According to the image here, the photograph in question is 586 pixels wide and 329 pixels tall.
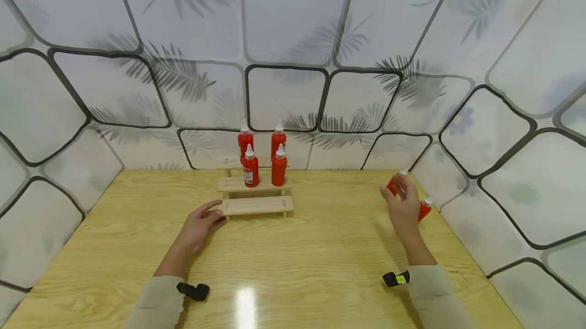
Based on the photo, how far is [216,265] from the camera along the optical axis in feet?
1.635

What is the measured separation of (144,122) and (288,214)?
0.460 m

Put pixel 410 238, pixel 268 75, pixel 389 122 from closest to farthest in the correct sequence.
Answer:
pixel 410 238 → pixel 268 75 → pixel 389 122

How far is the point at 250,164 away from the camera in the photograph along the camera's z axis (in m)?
0.535

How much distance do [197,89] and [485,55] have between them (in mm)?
673

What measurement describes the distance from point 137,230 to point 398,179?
2.136 ft

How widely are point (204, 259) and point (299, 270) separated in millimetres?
220

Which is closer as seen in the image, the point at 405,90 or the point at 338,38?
the point at 338,38

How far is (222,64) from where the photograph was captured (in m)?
0.469

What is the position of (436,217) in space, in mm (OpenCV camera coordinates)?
(431, 178, 657)

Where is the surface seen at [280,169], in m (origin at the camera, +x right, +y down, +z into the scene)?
(-0.030, 0.015, 0.560)

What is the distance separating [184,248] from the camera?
454mm

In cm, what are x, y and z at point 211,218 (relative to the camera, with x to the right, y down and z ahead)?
(-19.5, 14.5, 53.0)

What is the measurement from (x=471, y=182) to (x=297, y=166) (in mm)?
476

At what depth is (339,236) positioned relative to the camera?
0.584 m

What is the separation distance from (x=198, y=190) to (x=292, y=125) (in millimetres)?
354

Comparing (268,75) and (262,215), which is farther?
(262,215)

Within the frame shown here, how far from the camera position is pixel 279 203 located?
0.598 metres

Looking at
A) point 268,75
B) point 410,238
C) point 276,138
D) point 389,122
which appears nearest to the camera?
point 410,238

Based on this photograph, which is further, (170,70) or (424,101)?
(424,101)

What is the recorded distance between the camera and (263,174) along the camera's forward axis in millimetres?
610

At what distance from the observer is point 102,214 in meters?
0.559

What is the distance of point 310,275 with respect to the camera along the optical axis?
501mm
